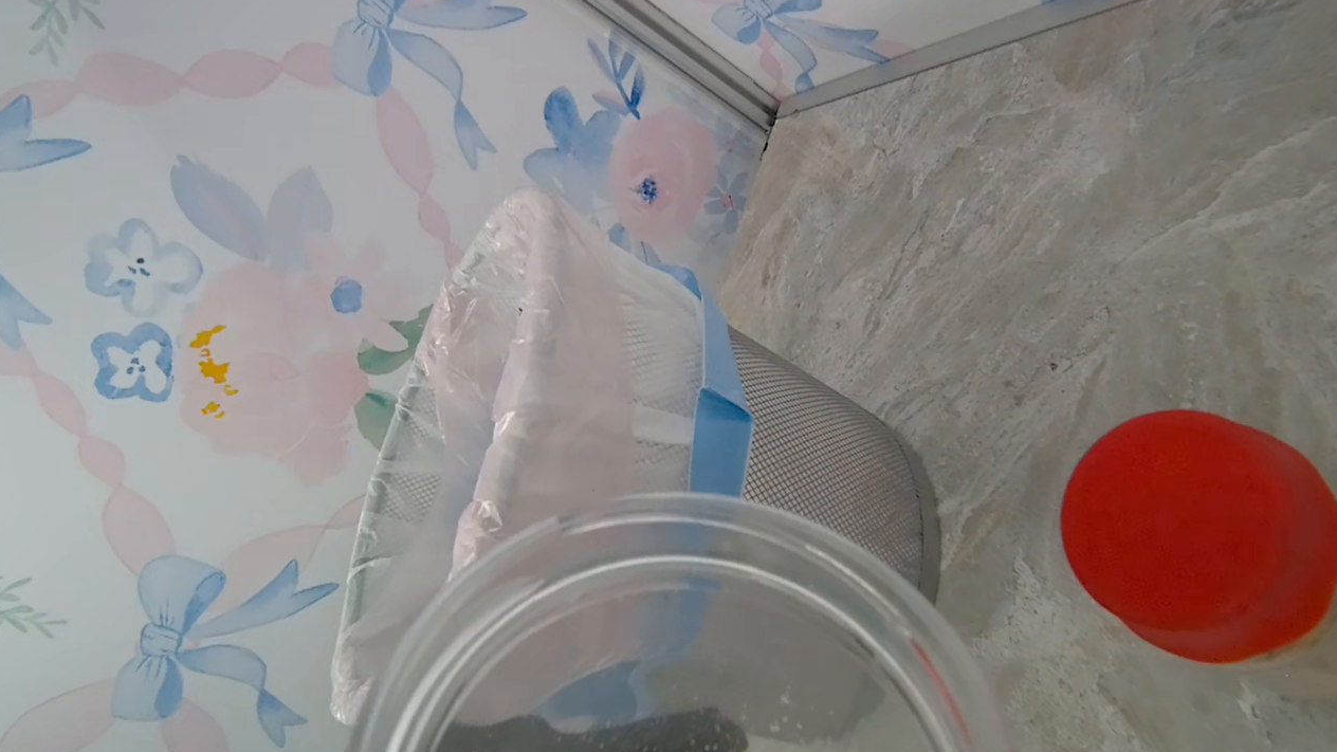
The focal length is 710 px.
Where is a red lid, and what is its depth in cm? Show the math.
Pixel: (1205, 534)
Edge pixels: (1163, 648), (1240, 426)
Size in the image = sqrt((1240 - 1163)^2 + (648 - 426)^2) = 235 px
True size: about 6.7 cm
Depth = focal length * true size / size in the image = 710 * 6.7 / 235 = 20.2 cm
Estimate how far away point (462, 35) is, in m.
0.683
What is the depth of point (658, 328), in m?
0.337
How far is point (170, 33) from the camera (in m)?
0.572
